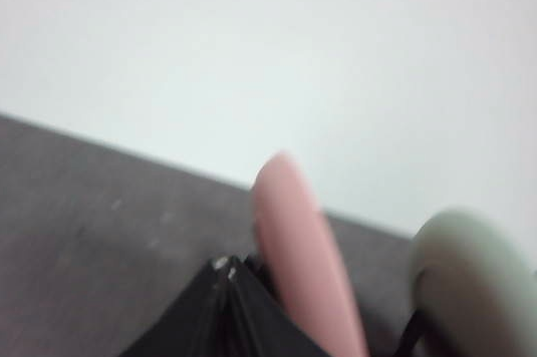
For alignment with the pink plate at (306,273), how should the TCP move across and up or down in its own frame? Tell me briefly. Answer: About 37 millimeters to the right and 51 millimeters down.
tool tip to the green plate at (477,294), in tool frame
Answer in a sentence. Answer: That's 173 millimeters to the right, 124 millimeters down and 158 millimeters forward.
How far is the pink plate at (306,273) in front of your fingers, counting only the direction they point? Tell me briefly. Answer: Something like 74 millimeters.
